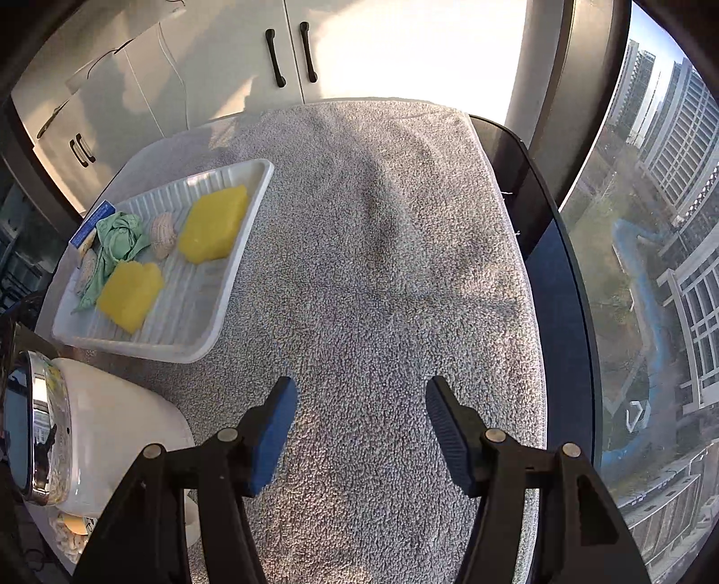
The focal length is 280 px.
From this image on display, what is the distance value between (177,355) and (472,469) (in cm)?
16.0

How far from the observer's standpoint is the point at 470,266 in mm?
187

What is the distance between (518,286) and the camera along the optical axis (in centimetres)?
18.0

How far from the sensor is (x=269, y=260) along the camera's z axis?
0.203 m

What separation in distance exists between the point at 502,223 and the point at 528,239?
0.102 ft

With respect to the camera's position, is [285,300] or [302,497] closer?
[302,497]

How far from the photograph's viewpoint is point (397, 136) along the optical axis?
276 mm

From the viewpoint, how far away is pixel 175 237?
0.738 feet

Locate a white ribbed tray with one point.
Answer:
[188,346]

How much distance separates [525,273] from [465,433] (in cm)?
16.4

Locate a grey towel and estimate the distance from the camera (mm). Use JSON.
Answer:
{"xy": [382, 269], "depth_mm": 188}

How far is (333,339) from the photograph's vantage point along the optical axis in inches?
6.78

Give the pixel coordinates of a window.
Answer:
[651, 224]

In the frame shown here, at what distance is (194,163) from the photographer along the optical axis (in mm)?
300

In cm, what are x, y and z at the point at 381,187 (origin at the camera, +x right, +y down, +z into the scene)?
(1.8, -11.0, 22.5)

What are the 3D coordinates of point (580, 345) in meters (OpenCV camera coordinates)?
(0.170, 0.026, 0.163)

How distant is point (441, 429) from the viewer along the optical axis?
88 mm

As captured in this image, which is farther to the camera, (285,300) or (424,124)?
(424,124)

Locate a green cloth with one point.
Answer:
[119, 234]

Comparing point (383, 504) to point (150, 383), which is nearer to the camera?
point (383, 504)

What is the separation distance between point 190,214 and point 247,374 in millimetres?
156
